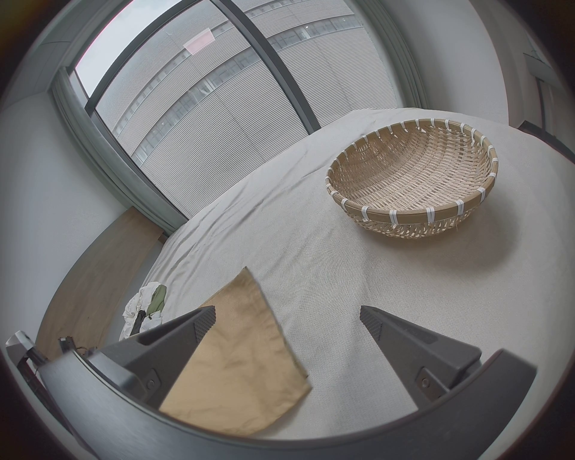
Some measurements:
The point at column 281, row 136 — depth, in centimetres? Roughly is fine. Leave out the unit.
111

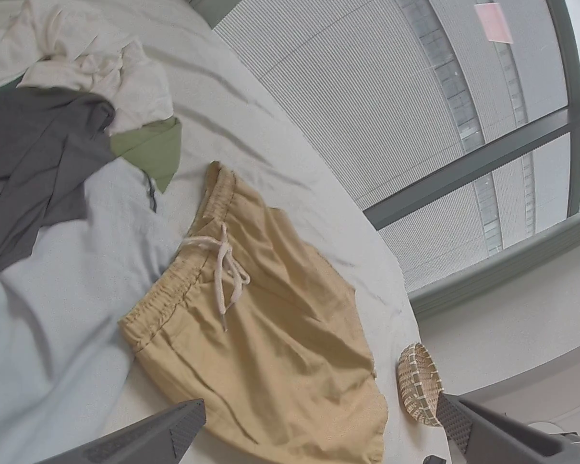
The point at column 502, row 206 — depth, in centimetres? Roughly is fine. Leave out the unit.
135

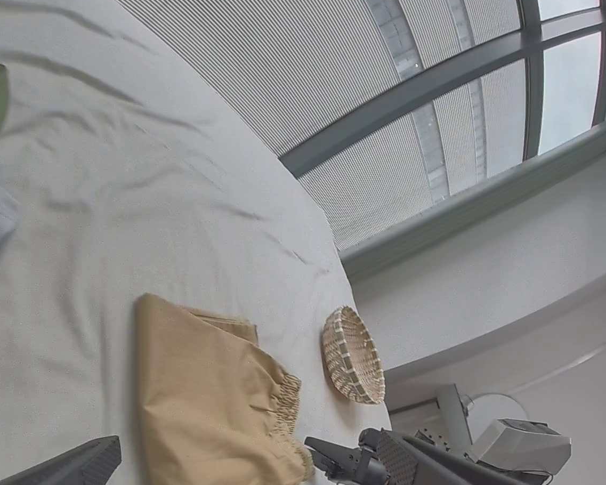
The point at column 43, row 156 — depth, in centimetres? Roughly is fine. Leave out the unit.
23

